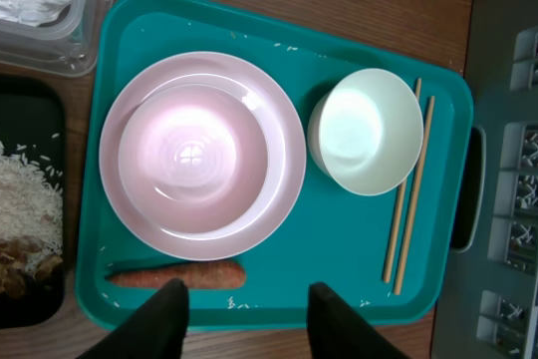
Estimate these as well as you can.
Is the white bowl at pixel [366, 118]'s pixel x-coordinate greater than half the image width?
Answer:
yes
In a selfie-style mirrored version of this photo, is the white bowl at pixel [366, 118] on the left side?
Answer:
yes
